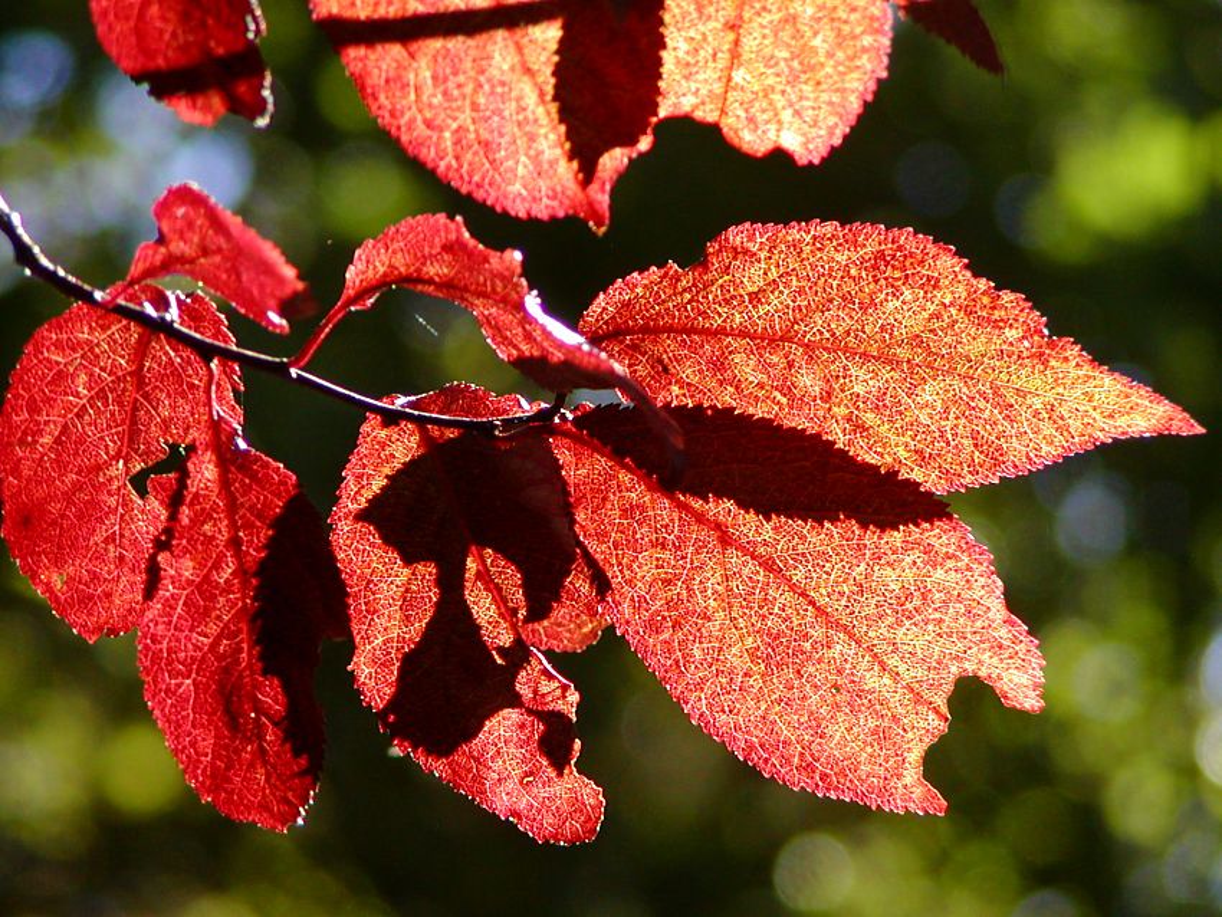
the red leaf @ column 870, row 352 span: 60 millimeters
